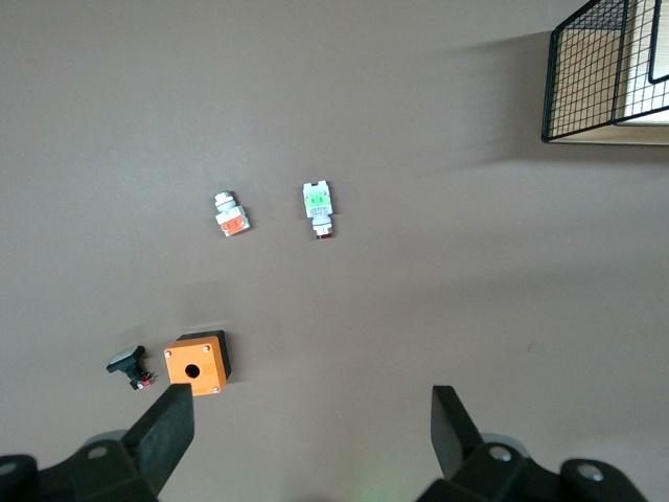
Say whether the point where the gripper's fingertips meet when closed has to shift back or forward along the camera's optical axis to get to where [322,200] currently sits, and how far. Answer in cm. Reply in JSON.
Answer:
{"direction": "forward", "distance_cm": 42.5}

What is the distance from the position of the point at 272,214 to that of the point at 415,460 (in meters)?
0.474

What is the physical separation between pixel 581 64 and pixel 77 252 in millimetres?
771

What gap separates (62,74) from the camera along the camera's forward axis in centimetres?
59.0

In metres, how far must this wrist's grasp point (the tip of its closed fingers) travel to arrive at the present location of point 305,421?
0.552

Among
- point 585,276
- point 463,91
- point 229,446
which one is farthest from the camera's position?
point 229,446

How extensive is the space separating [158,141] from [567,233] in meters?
0.640

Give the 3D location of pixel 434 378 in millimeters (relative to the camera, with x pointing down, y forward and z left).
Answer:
(200, 659, -157)

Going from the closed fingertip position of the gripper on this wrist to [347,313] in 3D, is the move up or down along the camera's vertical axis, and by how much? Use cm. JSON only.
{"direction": "down", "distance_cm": 2.9}

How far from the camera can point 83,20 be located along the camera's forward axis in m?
0.579

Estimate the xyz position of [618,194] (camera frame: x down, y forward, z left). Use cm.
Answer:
(-9.4, 61.6, -43.0)

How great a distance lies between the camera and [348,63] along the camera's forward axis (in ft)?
1.931

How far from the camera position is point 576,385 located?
0.661 meters

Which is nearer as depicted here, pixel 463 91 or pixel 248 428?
pixel 463 91

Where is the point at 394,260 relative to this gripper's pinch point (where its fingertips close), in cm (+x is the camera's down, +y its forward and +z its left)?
(-5.4, 46.7, -9.9)

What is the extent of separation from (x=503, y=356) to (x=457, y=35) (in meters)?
0.497

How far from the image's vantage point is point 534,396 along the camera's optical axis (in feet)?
2.179

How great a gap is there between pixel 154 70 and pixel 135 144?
11.2 centimetres

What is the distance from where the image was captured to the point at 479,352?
653 mm

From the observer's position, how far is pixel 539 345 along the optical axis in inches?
25.63

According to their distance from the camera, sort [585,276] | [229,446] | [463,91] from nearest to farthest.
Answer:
[463,91]
[585,276]
[229,446]

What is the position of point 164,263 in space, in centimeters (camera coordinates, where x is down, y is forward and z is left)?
(1.2, 63.2, 27.1)

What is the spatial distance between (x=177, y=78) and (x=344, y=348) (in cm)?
48.2

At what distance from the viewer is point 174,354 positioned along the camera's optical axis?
1.926 feet

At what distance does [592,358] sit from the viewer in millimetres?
654

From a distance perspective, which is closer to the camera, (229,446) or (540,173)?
(540,173)

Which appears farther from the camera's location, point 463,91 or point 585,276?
point 585,276
